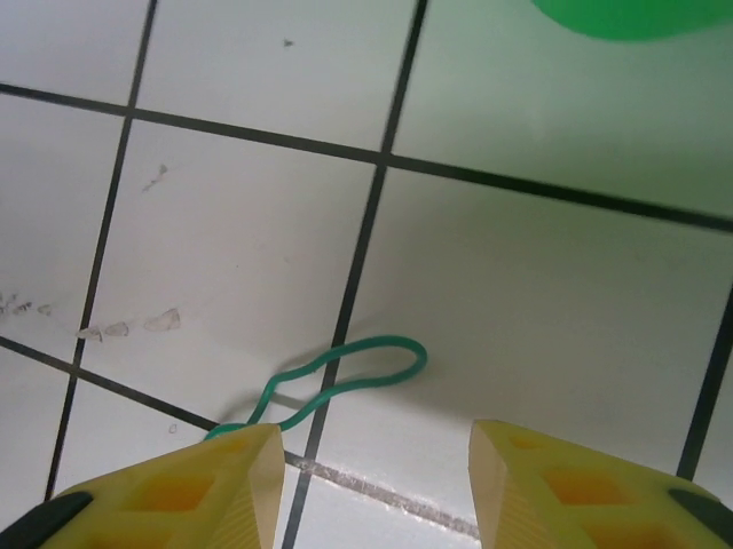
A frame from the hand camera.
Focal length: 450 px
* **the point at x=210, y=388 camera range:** 0.155 meters
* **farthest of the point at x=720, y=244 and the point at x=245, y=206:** the point at x=245, y=206
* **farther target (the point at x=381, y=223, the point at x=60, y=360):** the point at x=60, y=360
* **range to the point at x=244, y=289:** 0.152 meters
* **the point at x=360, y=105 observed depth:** 0.141 meters
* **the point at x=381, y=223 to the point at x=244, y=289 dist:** 0.052 meters
